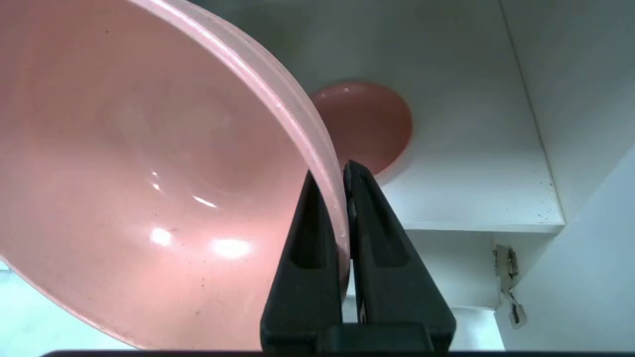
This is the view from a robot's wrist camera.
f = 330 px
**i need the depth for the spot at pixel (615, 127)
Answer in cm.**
19.7 centimetres

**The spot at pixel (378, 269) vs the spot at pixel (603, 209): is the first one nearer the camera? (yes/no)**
yes

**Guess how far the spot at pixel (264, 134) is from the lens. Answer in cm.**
13.5 centimetres

